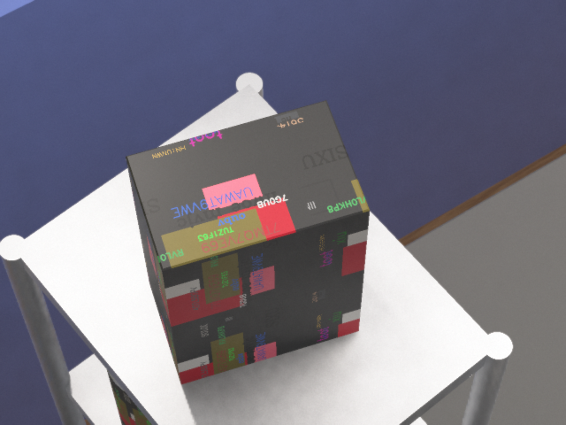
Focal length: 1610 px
Prompt: Which lies at the greater depth: the box at <252, 239> or the surface at <545, 171>?
Response: the surface at <545, 171>

Prompt: Depth estimate for the surface at <84, 211>, please. Measure in m.
Response: 0.951 meters

Prompt: Let me know whether the surface at <275, 405> is farther from the camera than 0.6 meters.
Response: yep

Prompt: Tell me the distance between the box at <252, 239> and the surface at <236, 169>. Measure in m.
Response: 0.039 meters

